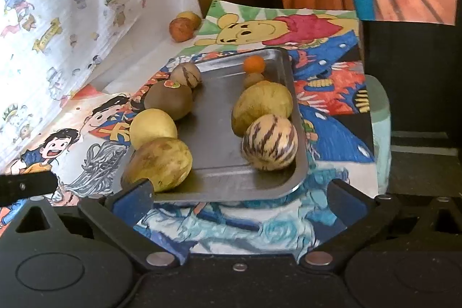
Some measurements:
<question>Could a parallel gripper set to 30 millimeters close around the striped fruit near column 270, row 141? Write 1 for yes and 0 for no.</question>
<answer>0</answer>
